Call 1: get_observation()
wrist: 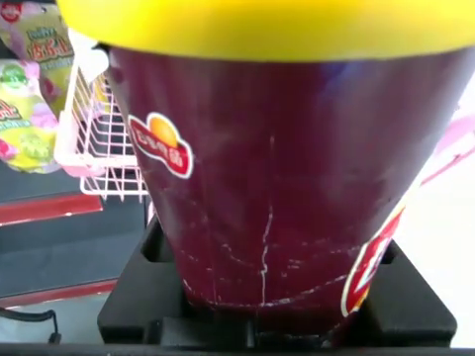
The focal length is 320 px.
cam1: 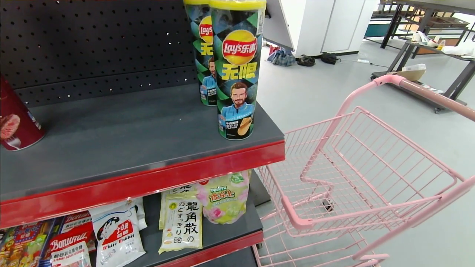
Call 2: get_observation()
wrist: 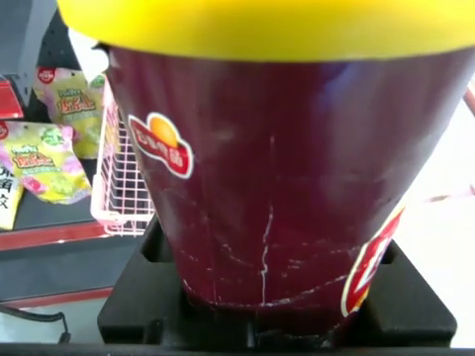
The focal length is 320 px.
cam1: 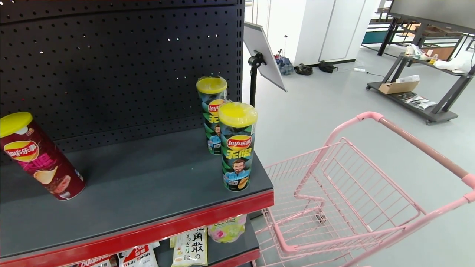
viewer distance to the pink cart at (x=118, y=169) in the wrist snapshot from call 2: 62.5 centimetres
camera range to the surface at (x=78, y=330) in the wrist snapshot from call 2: 102.1 centimetres
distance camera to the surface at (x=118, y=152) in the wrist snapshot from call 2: 62.2 centimetres
